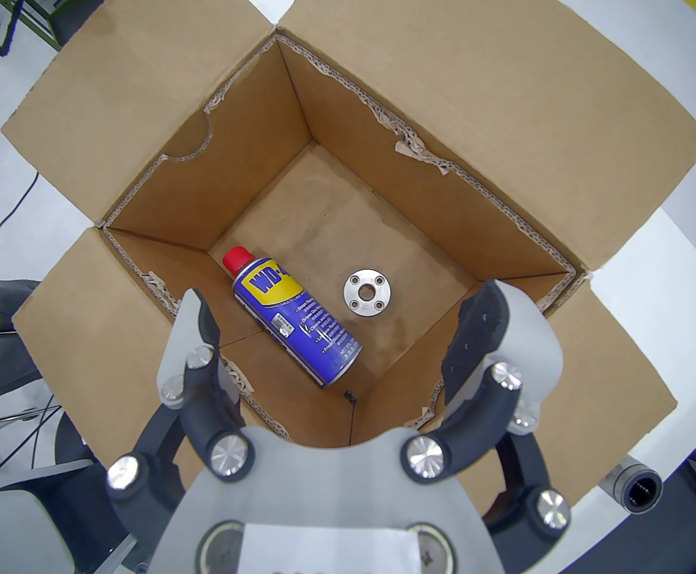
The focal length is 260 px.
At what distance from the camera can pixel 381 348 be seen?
1.084 feet

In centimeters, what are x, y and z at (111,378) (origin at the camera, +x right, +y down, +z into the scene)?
(-18.1, 8.0, 19.5)

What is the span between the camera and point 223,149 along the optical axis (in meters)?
0.265

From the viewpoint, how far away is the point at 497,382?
0.068 meters

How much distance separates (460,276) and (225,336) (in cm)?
27.6

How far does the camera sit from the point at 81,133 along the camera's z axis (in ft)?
0.672

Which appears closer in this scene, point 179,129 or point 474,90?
point 474,90

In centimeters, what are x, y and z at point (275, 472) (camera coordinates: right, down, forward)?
(-1.4, 4.1, 5.3)

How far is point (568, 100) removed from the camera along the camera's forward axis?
0.157 m

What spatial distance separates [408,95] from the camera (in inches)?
7.19

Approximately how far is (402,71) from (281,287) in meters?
0.225

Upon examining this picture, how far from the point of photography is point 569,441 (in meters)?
0.169

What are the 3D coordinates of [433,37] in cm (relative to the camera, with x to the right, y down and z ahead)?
(6.7, -17.3, 17.4)

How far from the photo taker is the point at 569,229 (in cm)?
16.6

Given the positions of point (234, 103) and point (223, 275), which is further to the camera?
point (223, 275)

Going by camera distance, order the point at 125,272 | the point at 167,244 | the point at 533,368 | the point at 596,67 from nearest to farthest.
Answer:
the point at 533,368 → the point at 596,67 → the point at 125,272 → the point at 167,244

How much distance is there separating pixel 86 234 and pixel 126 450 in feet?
0.596

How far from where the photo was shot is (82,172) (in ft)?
0.685

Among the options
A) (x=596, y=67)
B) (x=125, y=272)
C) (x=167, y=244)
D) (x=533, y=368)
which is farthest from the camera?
(x=167, y=244)

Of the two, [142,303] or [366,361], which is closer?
[142,303]

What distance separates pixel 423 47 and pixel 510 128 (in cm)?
8.6

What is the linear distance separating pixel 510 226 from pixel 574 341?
0.300 feet

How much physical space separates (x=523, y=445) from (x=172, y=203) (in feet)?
1.064
